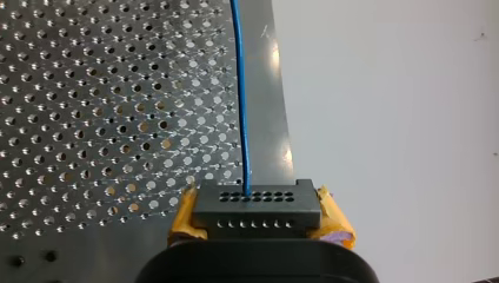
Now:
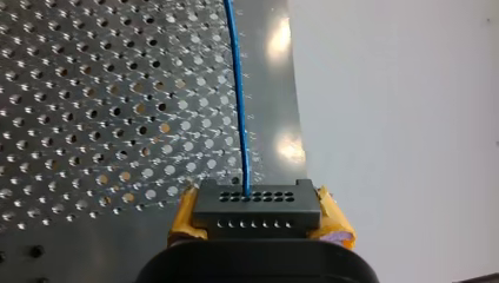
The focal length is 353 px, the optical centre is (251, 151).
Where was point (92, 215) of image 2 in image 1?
[101, 223]
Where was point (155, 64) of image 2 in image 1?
[157, 86]
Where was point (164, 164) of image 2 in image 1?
[165, 177]
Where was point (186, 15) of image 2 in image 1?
[184, 43]
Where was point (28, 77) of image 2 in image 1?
[44, 98]
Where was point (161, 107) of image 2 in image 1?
[163, 125]
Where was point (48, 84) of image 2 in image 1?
[62, 105]
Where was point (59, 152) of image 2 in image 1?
[71, 166]
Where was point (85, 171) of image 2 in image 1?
[94, 183]
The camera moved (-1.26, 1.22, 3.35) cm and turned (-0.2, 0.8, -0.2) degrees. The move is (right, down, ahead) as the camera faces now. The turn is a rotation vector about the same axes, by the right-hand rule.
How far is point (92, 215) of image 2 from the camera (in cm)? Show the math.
Match in image 1: (101, 223)
Lens distortion: small
Without the rotation = (101, 223) rotated by (0.2, -0.8, 0.2) degrees = (95, 222)
Shift in y = 222 - 215 = 7 px, too small to triangulate
Depth ≈ 32.3 cm
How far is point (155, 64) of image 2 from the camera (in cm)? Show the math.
Match in image 1: (157, 86)
Lens distortion: small
Without the rotation = (157, 86) rotated by (0.2, -0.8, 0.2) degrees = (152, 84)
Shift in y = 84 - 64 = 20 px
Pixels from centre = 84 - 151 = -67 px
Depth = (focal length * move down - pixels from centre * move ahead) / shift = (353 * 1.22 - (-67) * 3.35) / 20 = (430.66 - (-224.45)) / 20 = 655.11 / 20 = 32.8 cm
